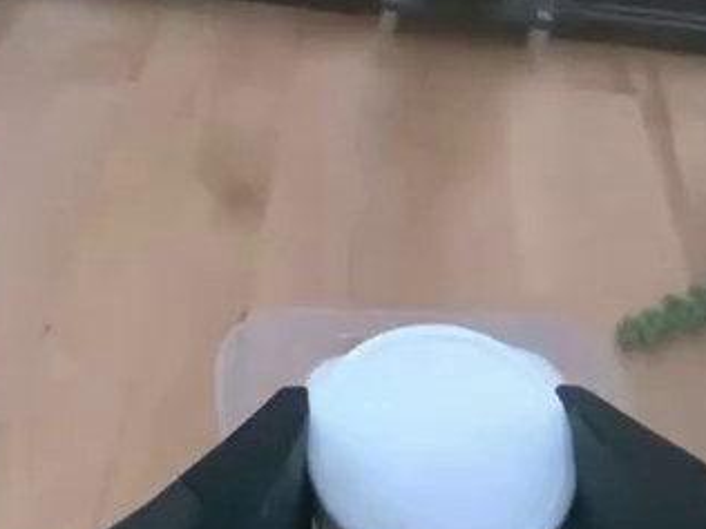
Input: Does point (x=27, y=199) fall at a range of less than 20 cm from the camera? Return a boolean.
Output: False
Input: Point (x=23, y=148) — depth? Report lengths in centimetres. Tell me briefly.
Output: Point (x=23, y=148) lies at roughly 41 cm from the camera.
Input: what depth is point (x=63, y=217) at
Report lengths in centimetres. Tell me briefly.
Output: The depth of point (x=63, y=217) is 38 cm.
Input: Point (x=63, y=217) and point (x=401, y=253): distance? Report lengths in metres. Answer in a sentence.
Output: Measured point to point, point (x=63, y=217) and point (x=401, y=253) are 0.18 m apart.
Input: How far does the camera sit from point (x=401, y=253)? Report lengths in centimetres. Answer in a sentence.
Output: The estimated depth of point (x=401, y=253) from the camera is 39 cm.
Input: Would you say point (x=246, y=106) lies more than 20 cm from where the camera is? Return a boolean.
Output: True
